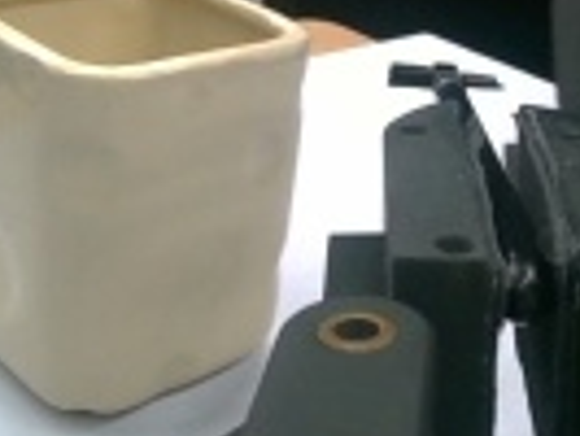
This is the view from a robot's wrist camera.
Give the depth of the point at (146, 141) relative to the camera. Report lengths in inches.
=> 9.2 inches
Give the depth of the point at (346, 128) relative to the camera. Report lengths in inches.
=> 19.1 inches
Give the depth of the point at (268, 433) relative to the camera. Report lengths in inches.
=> 2.5 inches
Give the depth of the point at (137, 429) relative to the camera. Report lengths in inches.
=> 10.9 inches
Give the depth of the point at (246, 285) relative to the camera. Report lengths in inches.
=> 11.2 inches
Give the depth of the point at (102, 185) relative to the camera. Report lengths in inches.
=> 9.3 inches
